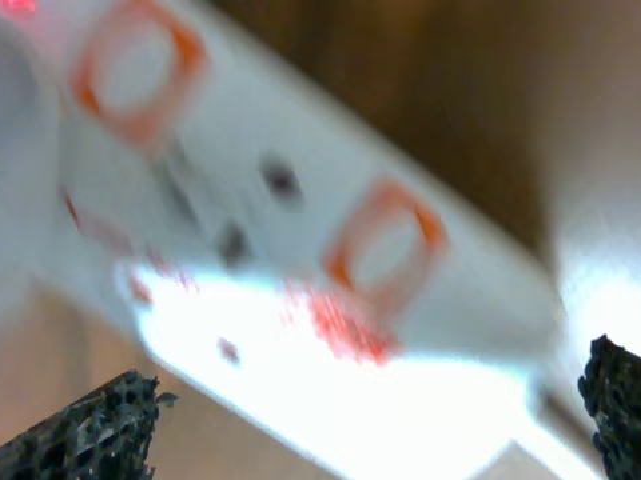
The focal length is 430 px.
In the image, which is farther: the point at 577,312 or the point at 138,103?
the point at 577,312

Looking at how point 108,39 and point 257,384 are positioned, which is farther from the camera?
point 257,384

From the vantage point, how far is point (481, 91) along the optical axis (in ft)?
0.278

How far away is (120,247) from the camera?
0.281 feet

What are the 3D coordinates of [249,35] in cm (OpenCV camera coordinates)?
(-1.4, -4.1, 8.8)

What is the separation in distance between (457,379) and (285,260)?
40 millimetres

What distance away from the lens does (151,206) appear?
0.081 m

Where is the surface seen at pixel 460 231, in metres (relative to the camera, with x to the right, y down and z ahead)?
(0.026, -0.002, 0.078)

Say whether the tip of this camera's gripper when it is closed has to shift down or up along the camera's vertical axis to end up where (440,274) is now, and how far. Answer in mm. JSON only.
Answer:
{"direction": "up", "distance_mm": 28}

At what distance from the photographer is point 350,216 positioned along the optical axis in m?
0.077

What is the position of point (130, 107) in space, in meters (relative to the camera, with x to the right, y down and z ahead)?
(-0.032, -0.022, 0.075)

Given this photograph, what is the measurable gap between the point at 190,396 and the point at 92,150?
0.087 meters

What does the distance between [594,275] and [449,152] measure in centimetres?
4.5

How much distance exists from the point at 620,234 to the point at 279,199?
7.5cm

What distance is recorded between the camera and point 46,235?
88 mm

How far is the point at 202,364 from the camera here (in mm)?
95

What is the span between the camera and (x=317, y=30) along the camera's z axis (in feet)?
0.281

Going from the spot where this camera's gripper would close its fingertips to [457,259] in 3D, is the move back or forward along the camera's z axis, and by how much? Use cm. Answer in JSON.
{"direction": "back", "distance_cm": 1.7}

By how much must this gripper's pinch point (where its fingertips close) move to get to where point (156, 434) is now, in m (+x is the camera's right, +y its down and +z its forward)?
(-0.061, 0.030, 0.053)

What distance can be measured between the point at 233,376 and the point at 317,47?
2.79 inches

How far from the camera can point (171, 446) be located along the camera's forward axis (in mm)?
149

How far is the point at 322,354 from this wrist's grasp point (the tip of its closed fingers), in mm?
17

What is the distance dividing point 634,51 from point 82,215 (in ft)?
0.356

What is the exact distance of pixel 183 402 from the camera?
5.47 inches
